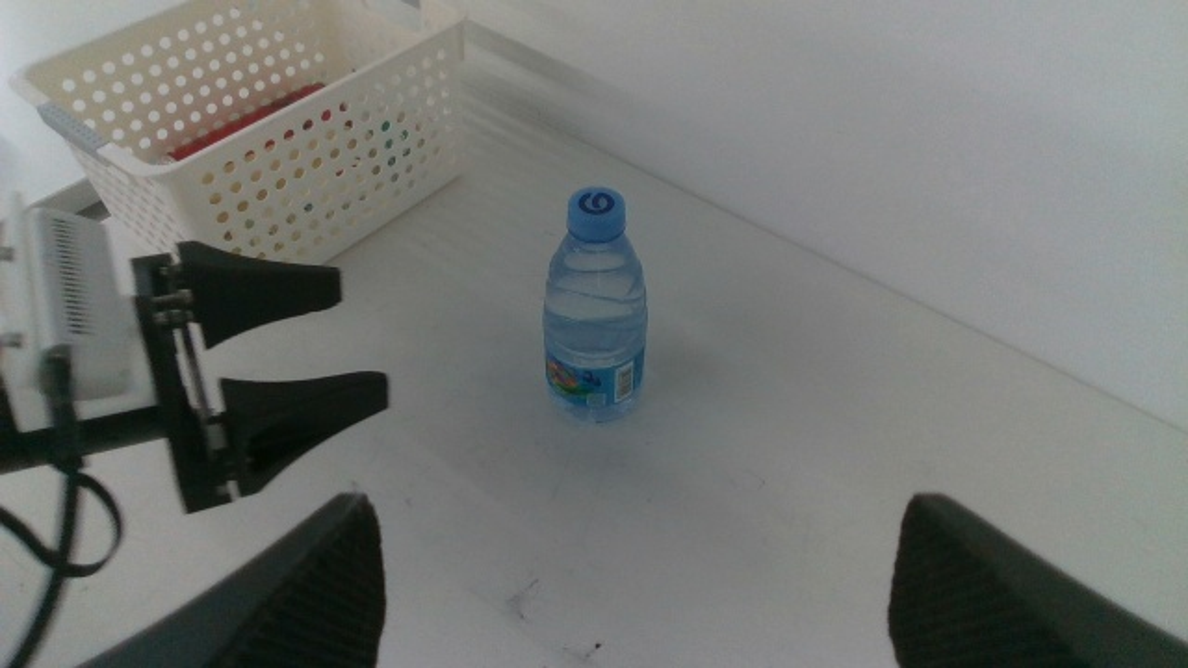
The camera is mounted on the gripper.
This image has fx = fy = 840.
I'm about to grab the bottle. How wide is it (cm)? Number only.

6.0

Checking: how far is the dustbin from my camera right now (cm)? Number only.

57.1

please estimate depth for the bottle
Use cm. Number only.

47.9

